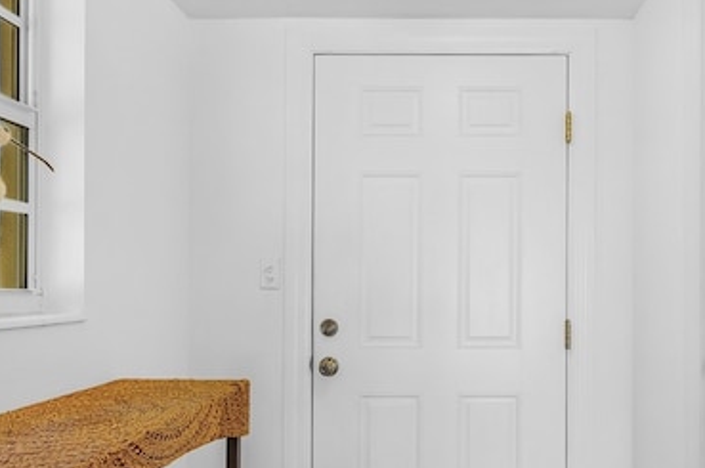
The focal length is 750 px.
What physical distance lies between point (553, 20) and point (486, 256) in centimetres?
89

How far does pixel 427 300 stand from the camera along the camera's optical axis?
8.87 ft

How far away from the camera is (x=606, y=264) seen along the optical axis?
103 inches

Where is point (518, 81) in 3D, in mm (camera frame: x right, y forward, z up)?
(612, 2730, 559)

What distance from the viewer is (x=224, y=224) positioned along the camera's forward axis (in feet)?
9.13

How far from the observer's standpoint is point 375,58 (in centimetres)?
279

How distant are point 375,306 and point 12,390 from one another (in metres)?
1.31

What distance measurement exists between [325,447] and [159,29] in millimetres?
1530

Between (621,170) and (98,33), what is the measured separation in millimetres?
1749

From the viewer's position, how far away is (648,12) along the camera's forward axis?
2472 millimetres

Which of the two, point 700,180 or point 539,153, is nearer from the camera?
point 700,180

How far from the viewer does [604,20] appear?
2.67 m

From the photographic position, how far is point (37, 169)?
6.67 feet

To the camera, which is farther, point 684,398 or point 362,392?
point 362,392

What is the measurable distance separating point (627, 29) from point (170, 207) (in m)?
1.73

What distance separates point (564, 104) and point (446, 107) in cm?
43

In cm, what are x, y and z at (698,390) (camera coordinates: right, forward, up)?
(95, 195, -43)

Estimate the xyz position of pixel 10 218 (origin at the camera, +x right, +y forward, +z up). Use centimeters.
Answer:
(-83, 195, 3)

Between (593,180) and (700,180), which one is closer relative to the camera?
(700,180)

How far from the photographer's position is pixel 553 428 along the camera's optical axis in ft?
8.61

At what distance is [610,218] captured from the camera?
2633mm
